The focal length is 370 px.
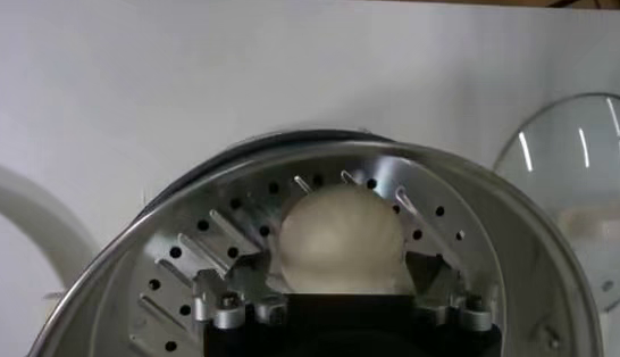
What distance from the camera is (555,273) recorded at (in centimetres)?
21.1

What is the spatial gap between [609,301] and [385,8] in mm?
468

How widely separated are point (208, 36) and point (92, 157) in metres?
0.153

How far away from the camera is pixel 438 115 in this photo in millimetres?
398

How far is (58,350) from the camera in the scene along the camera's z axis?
0.564 ft

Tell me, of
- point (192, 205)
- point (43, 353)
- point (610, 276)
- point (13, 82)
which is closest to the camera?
point (43, 353)

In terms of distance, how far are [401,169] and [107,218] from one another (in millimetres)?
276

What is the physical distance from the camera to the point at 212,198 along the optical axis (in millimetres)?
221

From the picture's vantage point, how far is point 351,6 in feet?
1.199

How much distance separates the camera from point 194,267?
231 millimetres

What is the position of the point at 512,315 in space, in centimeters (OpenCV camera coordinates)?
(14.9, 10.0, 26.8)

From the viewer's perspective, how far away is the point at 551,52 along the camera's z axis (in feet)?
1.349

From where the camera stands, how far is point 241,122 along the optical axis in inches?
14.27

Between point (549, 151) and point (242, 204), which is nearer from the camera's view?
point (242, 204)

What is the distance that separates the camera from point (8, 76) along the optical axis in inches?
12.68

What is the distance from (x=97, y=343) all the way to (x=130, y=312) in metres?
0.023

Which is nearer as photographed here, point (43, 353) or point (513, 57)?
point (43, 353)

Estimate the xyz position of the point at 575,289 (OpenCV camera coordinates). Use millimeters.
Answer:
(148, 62, 202)

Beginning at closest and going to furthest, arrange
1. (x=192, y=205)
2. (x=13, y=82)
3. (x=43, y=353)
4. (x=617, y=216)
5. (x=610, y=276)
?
(x=43, y=353), (x=192, y=205), (x=13, y=82), (x=617, y=216), (x=610, y=276)

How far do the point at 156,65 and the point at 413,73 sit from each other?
25.4 cm

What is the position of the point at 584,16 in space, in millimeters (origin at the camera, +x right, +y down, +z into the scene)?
(318, -187, 413)

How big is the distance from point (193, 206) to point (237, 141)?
6.12 inches

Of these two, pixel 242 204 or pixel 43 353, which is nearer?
pixel 43 353
